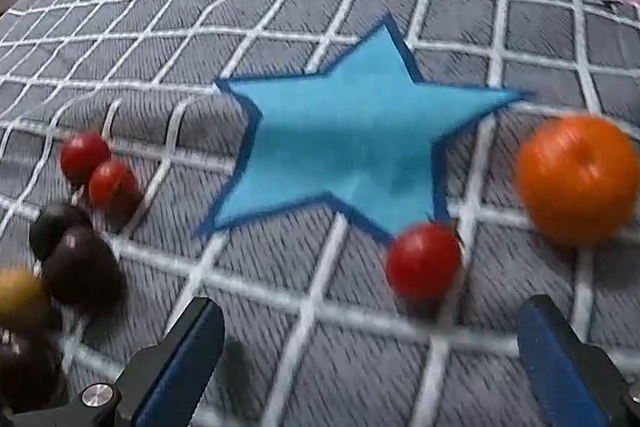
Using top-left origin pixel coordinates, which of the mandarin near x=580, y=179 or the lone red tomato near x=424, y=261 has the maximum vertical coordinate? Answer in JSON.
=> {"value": "the lone red tomato"}
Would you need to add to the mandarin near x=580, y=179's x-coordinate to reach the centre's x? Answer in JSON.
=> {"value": "no"}
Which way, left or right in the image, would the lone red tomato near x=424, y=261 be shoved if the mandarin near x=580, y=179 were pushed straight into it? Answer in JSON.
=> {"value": "left"}
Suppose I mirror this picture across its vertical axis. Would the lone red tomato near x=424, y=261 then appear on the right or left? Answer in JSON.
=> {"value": "left"}
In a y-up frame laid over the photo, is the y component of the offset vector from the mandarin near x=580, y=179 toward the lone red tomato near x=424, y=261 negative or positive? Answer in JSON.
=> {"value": "negative"}
